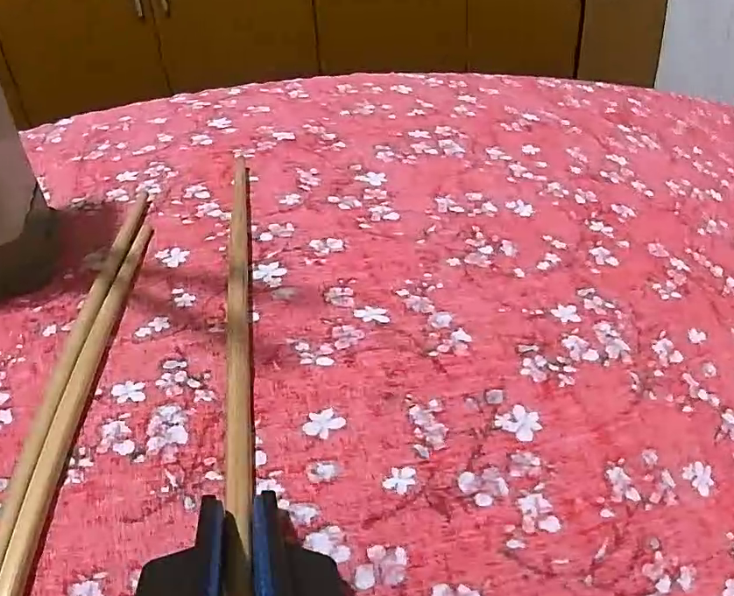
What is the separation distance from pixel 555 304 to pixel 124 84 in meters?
1.279

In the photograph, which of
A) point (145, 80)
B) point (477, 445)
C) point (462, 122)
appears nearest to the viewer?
point (477, 445)

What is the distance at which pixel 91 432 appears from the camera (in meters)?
0.134

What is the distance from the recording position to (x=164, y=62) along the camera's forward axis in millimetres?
1157

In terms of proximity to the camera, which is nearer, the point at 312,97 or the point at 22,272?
the point at 22,272

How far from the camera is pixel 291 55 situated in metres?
1.251

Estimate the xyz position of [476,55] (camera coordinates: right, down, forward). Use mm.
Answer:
(333, -672, 1383)

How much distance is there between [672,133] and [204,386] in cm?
33.4

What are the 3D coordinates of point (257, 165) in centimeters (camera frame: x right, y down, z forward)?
(-4.8, -6.1, 24.0)

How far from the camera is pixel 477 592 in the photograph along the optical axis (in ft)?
0.359

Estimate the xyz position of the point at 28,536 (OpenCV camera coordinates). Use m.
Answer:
(-0.084, 0.060, 0.107)

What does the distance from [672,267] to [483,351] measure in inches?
4.26

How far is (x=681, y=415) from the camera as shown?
0.149m

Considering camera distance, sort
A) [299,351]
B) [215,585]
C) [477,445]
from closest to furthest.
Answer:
[215,585], [477,445], [299,351]

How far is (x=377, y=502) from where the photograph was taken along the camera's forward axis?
0.126m

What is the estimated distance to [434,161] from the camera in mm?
247

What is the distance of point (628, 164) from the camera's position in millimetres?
266

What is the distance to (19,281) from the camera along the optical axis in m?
0.177

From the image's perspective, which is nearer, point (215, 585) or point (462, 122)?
point (215, 585)

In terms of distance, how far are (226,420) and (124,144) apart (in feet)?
0.615

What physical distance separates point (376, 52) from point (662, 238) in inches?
49.27

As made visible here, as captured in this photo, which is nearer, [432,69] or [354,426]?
[354,426]

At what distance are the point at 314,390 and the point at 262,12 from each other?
49.09 inches
